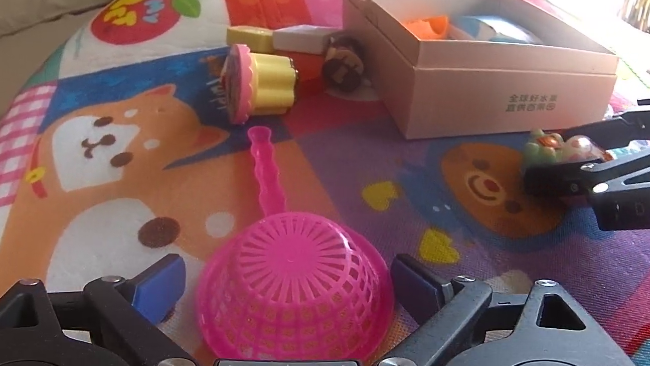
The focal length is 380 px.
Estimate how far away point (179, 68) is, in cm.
35.5
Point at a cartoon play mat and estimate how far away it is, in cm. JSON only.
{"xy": [109, 147], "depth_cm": 25.3}
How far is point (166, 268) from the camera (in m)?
0.12
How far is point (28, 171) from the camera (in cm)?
23.2
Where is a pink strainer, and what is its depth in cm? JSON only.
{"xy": [293, 305], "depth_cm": 11.5}
